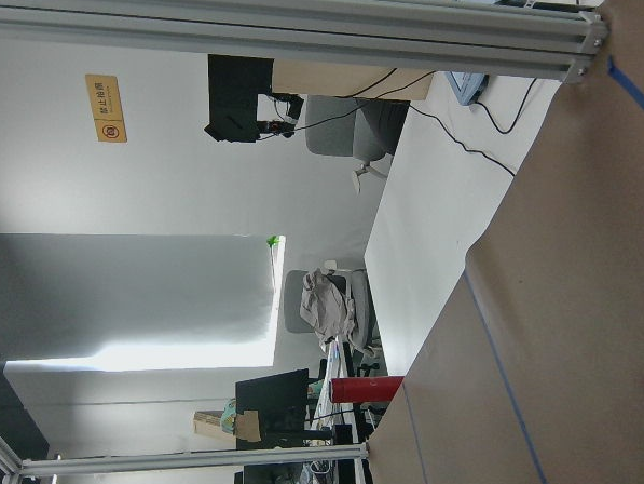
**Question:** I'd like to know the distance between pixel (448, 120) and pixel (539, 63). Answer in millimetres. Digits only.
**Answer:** 635

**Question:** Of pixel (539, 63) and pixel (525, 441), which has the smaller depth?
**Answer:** pixel (539, 63)

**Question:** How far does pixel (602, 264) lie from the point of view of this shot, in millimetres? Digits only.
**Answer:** 520

